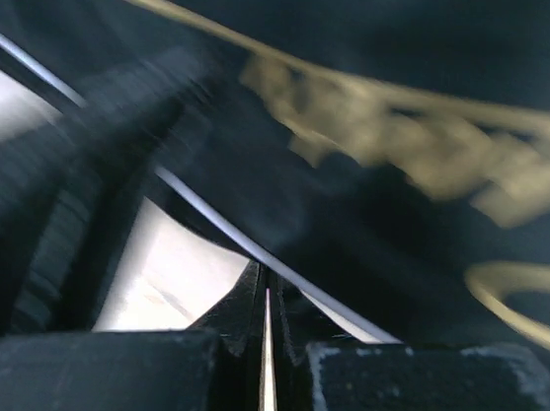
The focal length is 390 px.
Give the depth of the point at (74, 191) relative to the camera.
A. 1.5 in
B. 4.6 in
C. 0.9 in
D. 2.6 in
D
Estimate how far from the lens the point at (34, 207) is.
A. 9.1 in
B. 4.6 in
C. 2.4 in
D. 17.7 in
C
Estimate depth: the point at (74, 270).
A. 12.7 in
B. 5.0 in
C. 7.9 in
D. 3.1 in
D
